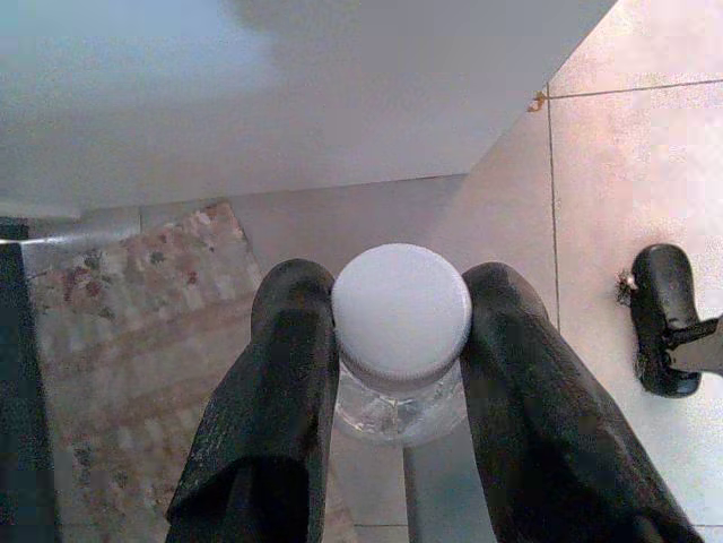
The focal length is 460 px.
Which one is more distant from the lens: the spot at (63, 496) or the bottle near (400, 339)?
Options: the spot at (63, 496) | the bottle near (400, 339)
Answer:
the spot at (63, 496)
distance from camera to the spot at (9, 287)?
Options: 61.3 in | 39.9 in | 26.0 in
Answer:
26.0 in
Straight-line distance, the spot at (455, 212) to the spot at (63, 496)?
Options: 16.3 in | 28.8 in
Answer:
28.8 in
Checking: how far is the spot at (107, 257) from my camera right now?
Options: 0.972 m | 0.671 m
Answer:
0.671 m
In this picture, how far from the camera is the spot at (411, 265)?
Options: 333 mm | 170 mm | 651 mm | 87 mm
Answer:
87 mm
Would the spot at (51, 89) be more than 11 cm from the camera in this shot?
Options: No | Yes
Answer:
Yes
